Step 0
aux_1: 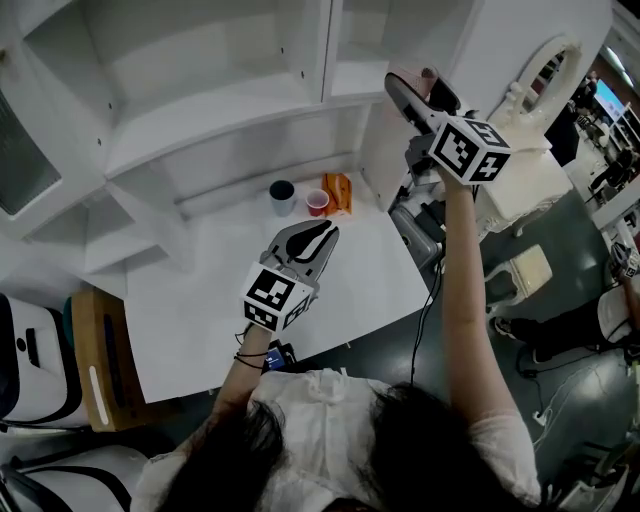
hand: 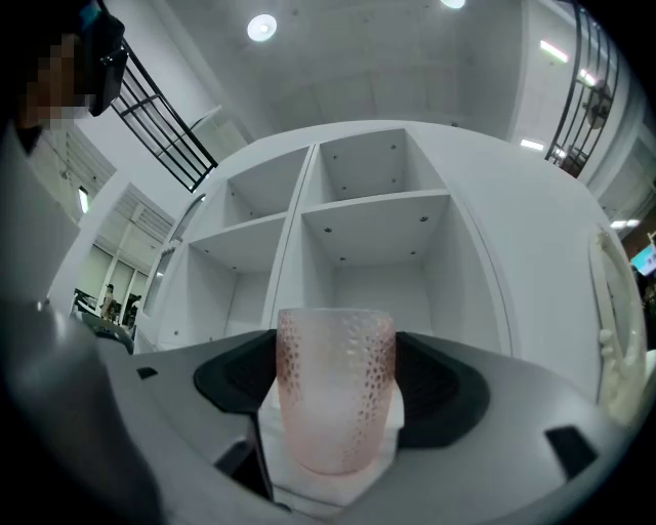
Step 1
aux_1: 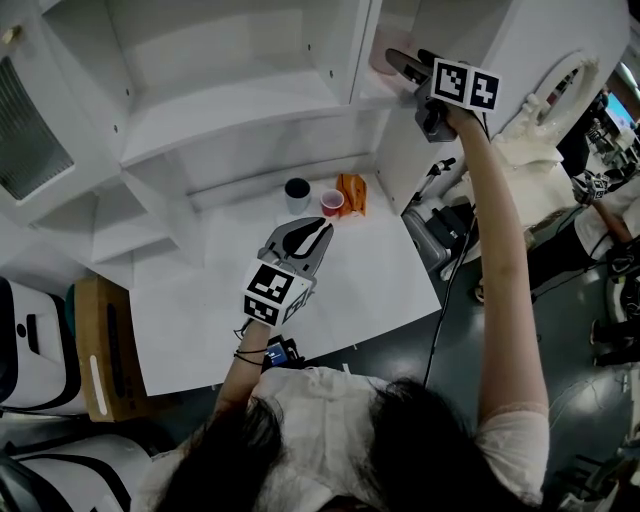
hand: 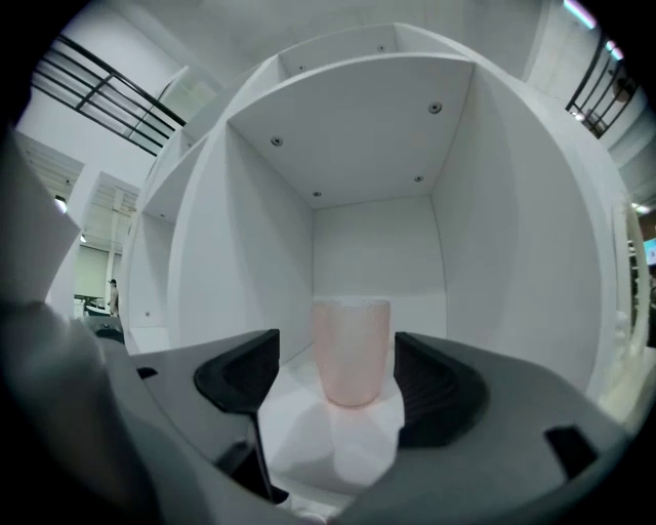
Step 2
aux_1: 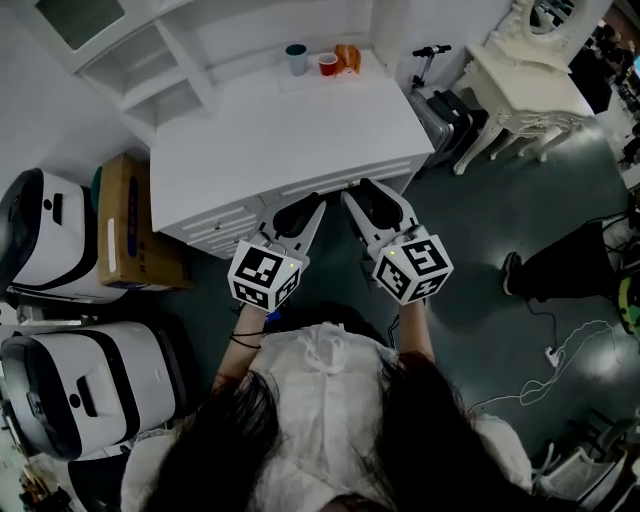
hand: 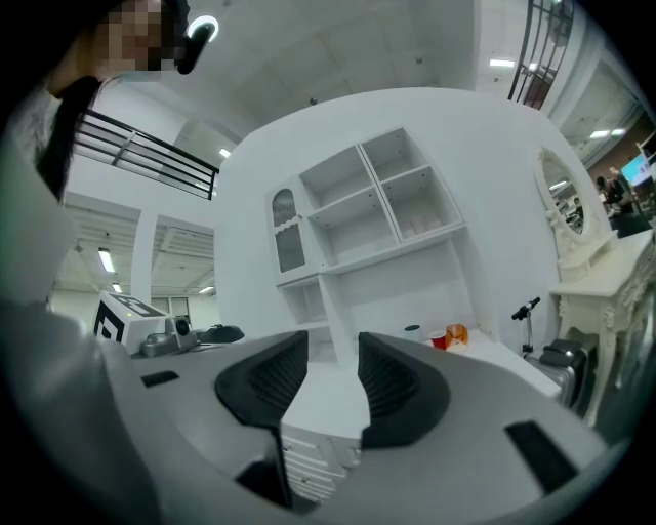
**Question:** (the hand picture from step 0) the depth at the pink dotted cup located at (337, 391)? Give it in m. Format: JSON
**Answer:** {"answer_m": 0.060}

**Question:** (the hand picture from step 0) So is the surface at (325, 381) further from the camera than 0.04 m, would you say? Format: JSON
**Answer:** {"answer": true}

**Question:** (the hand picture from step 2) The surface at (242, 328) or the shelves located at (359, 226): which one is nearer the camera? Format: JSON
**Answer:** {"answer": "shelves located at (359, 226)"}

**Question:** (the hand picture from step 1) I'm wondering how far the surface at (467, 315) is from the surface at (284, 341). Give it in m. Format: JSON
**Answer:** {"answer_m": 0.257}

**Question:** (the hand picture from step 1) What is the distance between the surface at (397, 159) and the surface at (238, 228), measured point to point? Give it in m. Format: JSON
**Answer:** {"answer_m": 0.223}

